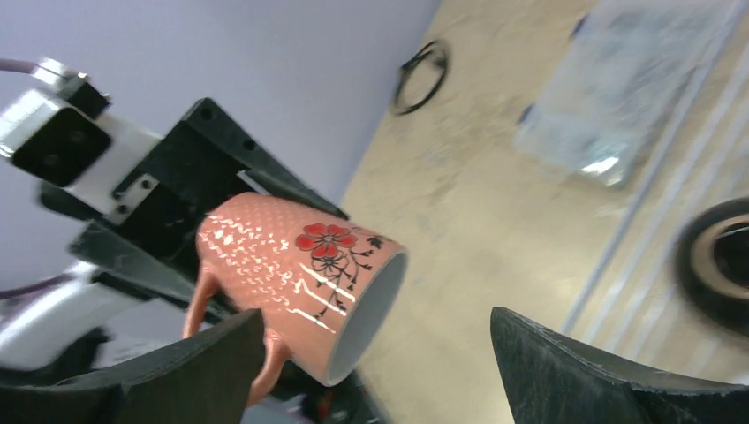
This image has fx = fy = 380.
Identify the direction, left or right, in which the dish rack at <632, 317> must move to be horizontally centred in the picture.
left

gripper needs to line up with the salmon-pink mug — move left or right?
left

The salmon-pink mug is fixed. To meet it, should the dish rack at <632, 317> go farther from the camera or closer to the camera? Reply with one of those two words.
closer

